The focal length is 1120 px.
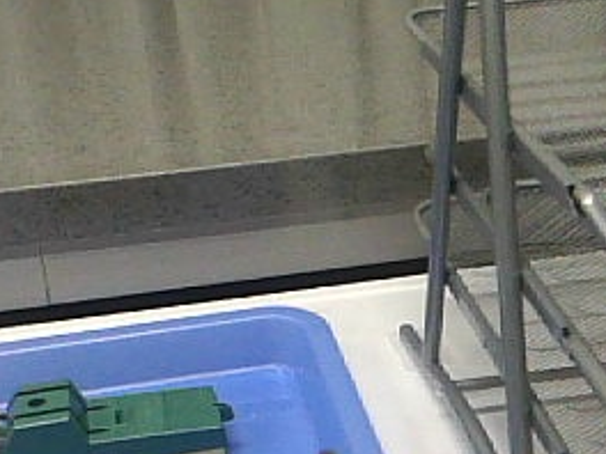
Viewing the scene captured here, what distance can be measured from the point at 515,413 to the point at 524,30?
0.28 metres

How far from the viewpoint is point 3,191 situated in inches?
27.94

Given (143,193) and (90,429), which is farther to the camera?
(143,193)

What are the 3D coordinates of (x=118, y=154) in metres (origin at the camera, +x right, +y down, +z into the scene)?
(-0.124, -0.048, 0.762)

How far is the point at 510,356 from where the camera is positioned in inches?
18.54

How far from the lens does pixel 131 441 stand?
55.7cm

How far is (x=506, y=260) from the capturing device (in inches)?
18.10

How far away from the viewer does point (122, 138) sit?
2.601ft

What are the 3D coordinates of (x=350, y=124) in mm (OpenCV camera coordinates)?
(33, -71, 789)

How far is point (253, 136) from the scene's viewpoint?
781 millimetres

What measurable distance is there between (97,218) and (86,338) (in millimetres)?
98

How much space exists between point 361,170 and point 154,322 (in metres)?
0.17

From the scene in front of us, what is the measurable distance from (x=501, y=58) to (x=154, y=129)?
40.9 cm

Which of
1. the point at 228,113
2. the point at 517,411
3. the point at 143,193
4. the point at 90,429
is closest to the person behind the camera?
the point at 517,411

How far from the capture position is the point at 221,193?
73.4cm

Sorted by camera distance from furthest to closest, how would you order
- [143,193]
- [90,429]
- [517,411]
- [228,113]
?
[228,113] > [143,193] > [90,429] > [517,411]

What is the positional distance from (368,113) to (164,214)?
172mm

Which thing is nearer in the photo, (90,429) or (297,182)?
(90,429)

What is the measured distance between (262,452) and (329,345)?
0.259 ft

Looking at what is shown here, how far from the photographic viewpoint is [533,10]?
67.4 centimetres

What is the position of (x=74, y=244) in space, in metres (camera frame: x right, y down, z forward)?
(-0.148, 0.011, 0.733)

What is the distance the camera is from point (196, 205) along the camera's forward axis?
0.73 m
